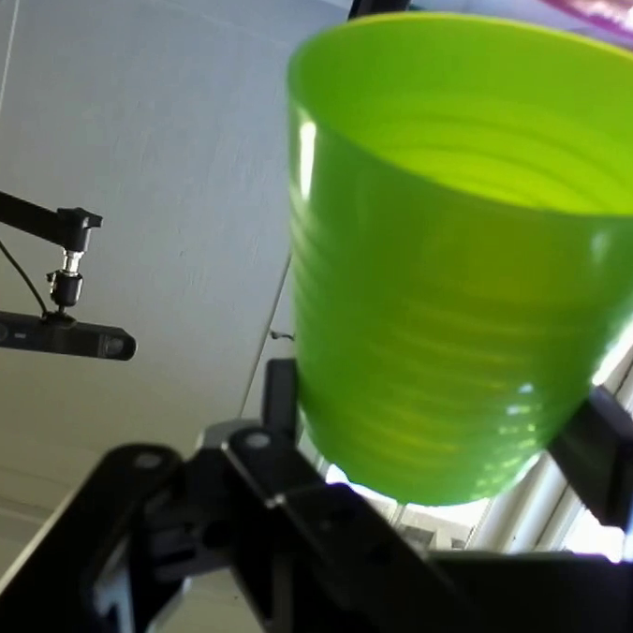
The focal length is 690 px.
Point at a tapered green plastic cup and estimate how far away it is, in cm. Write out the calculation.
Location: (520, 169)
Edges: (521, 24), (527, 465)
Span in pixels = sqrt((527 - 521)^2 + (465 - 24)^2) = 441 px
Real span ≈ 8.9 cm
Depth = focal length * real span / span in pixels = 690 * 8.9 / 441 = 13.9 cm
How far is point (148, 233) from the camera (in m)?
1.362
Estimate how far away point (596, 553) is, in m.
0.098
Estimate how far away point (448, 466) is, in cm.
13.5
